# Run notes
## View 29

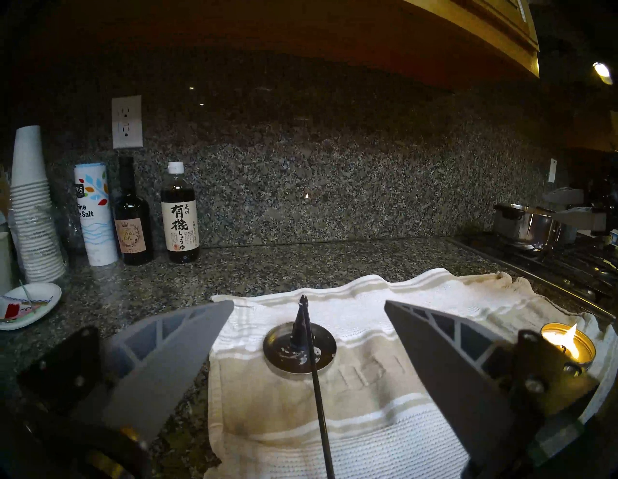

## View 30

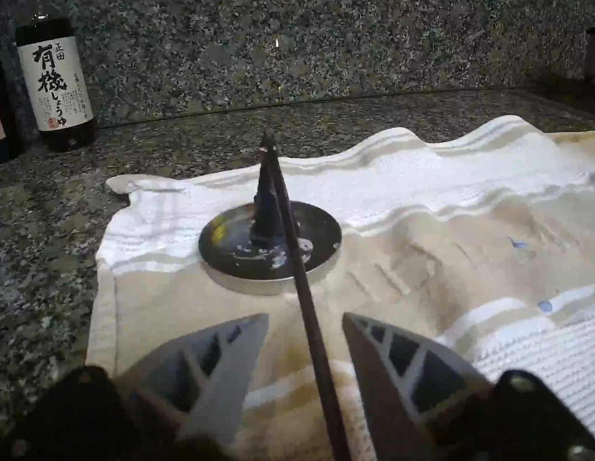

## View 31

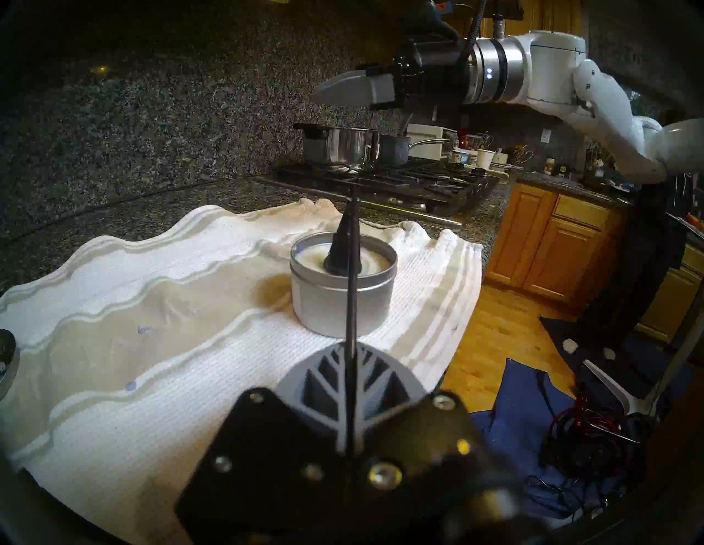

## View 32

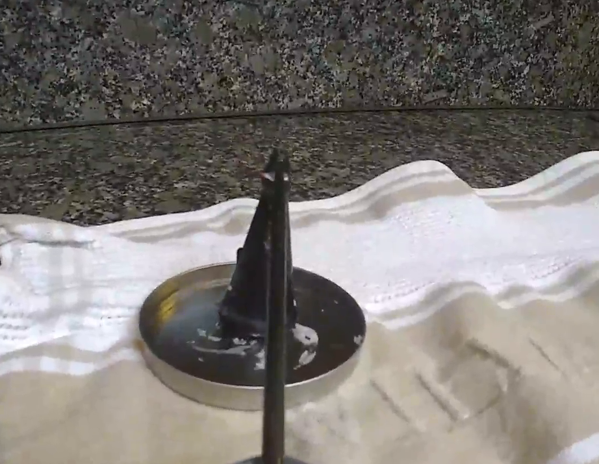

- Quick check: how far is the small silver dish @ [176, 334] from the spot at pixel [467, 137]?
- Straight-line distance, the small silver dish @ [176, 334] to the spot at pixel [467, 137]: 415 mm.
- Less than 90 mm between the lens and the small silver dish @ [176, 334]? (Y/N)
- N
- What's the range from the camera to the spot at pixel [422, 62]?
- The scene depth at the spot at pixel [422, 62] is 614 mm.
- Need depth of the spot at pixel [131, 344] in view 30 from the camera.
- The estimated depth of the spot at pixel [131, 344] in view 30 from the camera is 147 mm.
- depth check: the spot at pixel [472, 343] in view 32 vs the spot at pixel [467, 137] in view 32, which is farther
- Of the spot at pixel [472, 343] in view 32 and the spot at pixel [467, 137] in view 32, the one farther from the camera is the spot at pixel [467, 137] in view 32.
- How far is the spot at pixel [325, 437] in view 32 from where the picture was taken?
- The z-distance from the camera to the spot at pixel [325, 437] in view 32 is 154 mm.
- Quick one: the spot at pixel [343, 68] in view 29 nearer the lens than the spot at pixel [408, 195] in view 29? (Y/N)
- Y
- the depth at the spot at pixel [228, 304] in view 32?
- The estimated depth of the spot at pixel [228, 304] in view 32 from the camera is 189 mm.
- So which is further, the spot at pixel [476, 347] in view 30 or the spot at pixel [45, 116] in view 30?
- Looking at the spot at pixel [476, 347] in view 30 and the spot at pixel [45, 116] in view 30, the one further back is the spot at pixel [45, 116] in view 30.
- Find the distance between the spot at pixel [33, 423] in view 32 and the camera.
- The z-distance from the camera to the spot at pixel [33, 423] in view 32 is 150 mm.
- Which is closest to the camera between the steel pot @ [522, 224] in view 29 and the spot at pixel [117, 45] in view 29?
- In the depth comparison of the steel pot @ [522, 224] in view 29 and the spot at pixel [117, 45] in view 29, the closer one is the spot at pixel [117, 45] in view 29.
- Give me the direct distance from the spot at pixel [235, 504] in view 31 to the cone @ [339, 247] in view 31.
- The actual distance between the spot at pixel [235, 504] in view 31 and the cone @ [339, 247] in view 31 is close to 144 mm.
